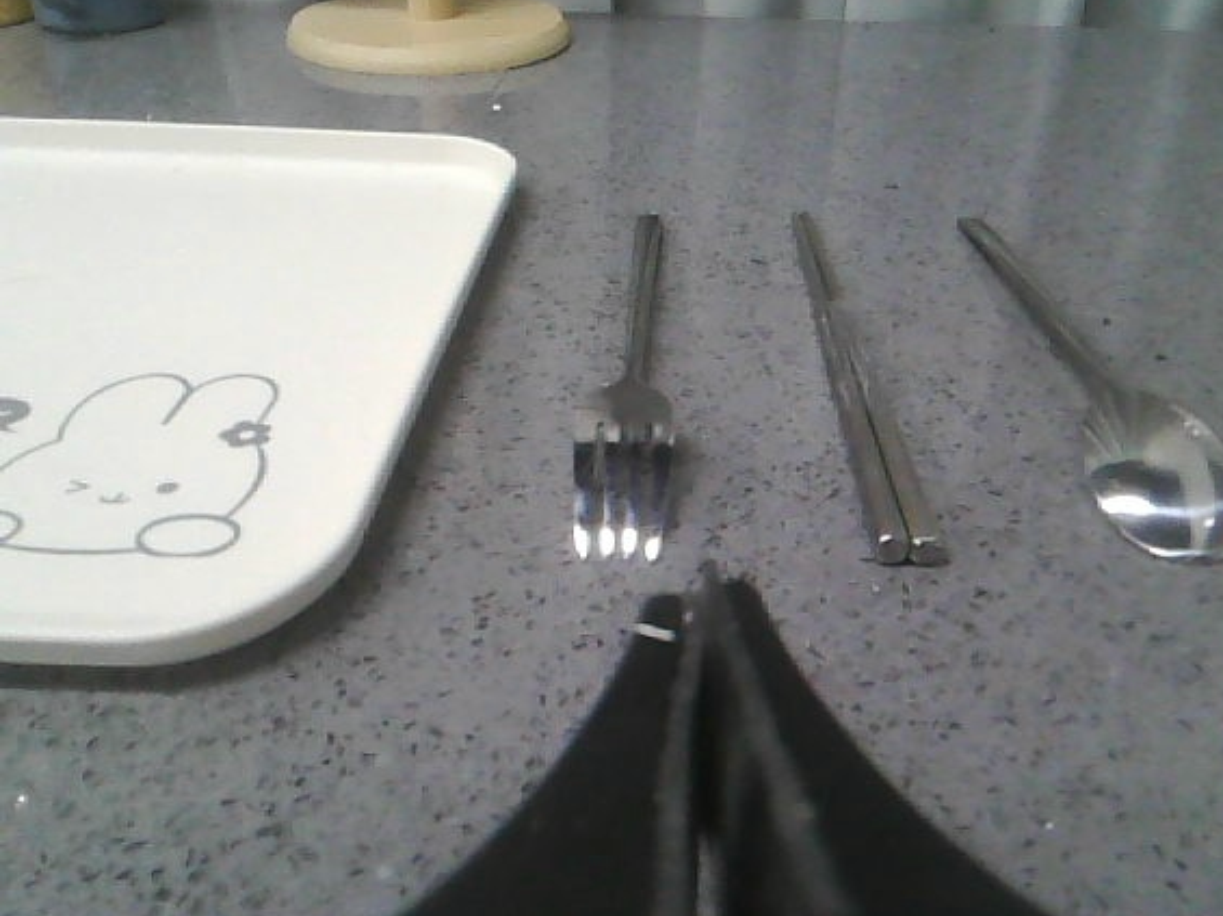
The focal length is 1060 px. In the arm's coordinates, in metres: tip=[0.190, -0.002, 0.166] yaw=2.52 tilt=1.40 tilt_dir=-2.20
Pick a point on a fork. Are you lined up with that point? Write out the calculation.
Fork: pixel (630, 408)
Going straight down, the gripper lands: below the image
Offset right in the image ≈ -0.018 m
Offset up in the image ≈ 0.136 m
Image right, in the arm's axes = (cos(yaw), sin(yaw)) = (cos(2.52), sin(2.52)) = (-0.813, 0.582)
Image up, in the arm's axes = (-sin(yaw), cos(yaw)) = (-0.582, -0.813)
Move = offset right × image right + offset up × image up = -0.018 × (-0.813, 0.582) + 0.136 × (-0.582, -0.813) = (-0.065, -0.121) m
Goal = tip + move = (0.190, -0.002) + (-0.065, -0.121) = (0.125, -0.123) m
Distance to move = √((-0.065)² + (-0.121)²) = 0.137 m
Lined up (within 0.02 m)? 0.137 ≥ 0.02, so no
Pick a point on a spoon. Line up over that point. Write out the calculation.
Spoon: pixel (1115, 416)
Going straight down, the gripper lands: below the image
Offset right in the image ≈ 0.107 m
Offset up in the image ≈ 0.149 m
Image right, in the arm's axes = (cos(yaw), sin(yaw)) = (cos(2.52), sin(2.52)) = (-0.813, 0.582)
Image up, in the arm's axes = (-sin(yaw), cos(yaw)) = (-0.582, -0.813)
Move = offset right × image right + offset up × image up = 0.107 × (-0.813, 0.582) + 0.149 × (-0.582, -0.813) = (-0.174, -0.059) m
Goal = tip + move = (0.190, -0.002) + (-0.174, -0.059) = (0.016, -0.061) m
Distance to move = √((-0.174)² + (-0.059)²) = 0.184 m
Lined up before moving (within 0.02 m)? 0.184 ≥ 0.02, so no
